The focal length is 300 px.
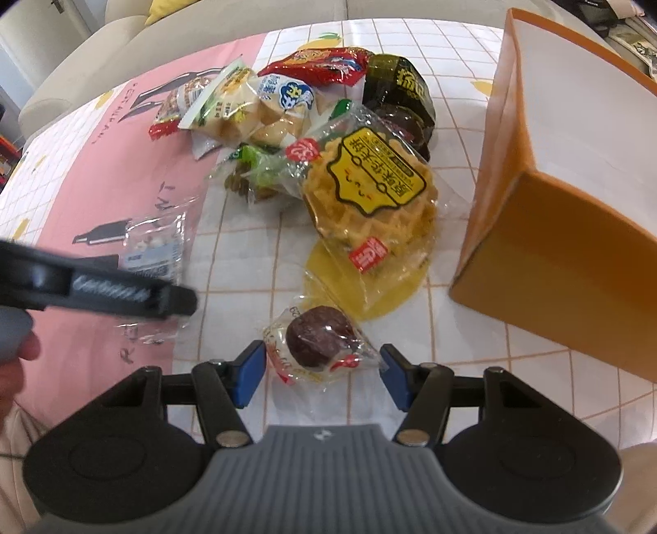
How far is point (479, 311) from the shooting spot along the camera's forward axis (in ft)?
0.57

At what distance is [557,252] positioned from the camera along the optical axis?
96mm

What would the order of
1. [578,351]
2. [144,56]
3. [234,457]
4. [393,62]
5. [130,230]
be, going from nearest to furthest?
[234,457]
[578,351]
[393,62]
[130,230]
[144,56]

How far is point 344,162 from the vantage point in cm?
18.0

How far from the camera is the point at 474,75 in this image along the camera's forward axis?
273mm

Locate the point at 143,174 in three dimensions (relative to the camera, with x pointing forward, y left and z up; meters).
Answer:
(0.280, 0.196, 0.112)

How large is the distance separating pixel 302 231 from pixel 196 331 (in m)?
0.10

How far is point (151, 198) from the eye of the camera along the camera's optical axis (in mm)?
262

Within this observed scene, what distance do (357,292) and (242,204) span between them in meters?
0.12

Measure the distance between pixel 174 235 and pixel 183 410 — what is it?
0.14 meters

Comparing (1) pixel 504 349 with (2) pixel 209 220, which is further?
(2) pixel 209 220

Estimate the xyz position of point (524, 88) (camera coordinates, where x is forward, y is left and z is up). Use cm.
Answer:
(9.5, -8.9, 8.4)

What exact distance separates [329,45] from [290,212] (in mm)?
290

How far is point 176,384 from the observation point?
0.08 metres

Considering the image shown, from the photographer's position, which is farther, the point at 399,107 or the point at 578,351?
the point at 399,107

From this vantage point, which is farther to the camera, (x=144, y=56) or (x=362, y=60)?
(x=144, y=56)

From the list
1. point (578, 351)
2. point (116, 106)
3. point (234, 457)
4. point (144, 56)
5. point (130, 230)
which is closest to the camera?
point (234, 457)

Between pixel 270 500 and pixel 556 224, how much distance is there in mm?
115

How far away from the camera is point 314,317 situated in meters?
0.14

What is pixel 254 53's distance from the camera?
35.8 centimetres

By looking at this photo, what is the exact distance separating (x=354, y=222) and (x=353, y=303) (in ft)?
0.17

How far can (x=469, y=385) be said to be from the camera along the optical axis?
83mm

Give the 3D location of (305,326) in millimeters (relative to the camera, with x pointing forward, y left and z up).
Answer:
(139, 8, -22)
